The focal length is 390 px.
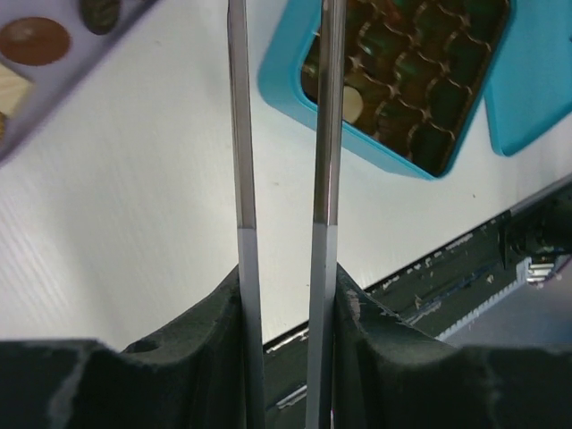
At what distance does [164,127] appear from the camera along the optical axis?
10.90 inches

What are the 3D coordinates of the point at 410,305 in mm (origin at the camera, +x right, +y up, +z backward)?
(146, -107, -450)

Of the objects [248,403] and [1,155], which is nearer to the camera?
[248,403]

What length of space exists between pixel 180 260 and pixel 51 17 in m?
0.180

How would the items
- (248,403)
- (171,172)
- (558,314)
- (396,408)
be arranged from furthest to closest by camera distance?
(558,314) → (171,172) → (248,403) → (396,408)

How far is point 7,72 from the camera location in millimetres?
214

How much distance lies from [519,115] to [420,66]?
0.225 meters

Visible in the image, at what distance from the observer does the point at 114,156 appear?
26.7cm

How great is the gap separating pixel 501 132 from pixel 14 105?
47.4 centimetres

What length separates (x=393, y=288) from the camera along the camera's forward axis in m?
0.431

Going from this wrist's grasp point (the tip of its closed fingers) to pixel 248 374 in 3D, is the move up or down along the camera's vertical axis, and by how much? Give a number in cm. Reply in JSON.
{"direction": "down", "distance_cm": 2.4}

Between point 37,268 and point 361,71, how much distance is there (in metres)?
0.270

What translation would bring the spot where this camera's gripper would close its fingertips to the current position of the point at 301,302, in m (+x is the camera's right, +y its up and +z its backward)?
(0.014, -0.066, -0.224)

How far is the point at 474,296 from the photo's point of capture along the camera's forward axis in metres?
0.504

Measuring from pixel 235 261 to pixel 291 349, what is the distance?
11.6 cm

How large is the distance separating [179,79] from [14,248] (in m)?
0.155

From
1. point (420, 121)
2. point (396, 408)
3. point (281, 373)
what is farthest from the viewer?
point (281, 373)

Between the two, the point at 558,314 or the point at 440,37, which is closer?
the point at 440,37

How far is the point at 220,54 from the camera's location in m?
0.284

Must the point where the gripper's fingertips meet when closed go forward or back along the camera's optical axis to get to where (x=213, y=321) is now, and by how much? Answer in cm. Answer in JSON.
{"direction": "back", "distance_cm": 6.3}

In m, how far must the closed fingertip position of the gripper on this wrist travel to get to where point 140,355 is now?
0.091

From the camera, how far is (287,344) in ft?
1.231

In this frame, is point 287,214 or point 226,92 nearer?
point 226,92

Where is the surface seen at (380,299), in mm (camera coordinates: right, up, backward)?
(104, -94, -424)

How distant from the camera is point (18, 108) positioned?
22.9 cm

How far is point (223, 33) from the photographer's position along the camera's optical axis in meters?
0.281

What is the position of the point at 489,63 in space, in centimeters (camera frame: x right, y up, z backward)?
(18.5, 13.8, -34.5)
